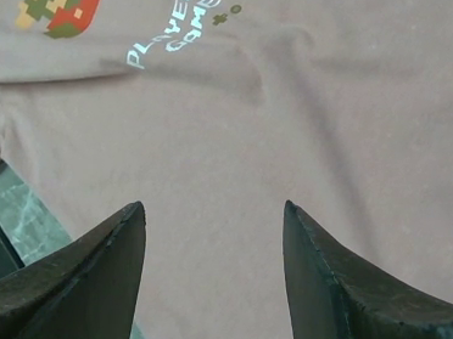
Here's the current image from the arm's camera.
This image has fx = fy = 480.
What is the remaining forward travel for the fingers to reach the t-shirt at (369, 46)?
Estimated 13.4 cm.

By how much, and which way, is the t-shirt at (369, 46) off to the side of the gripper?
Just about 8.1 cm right.

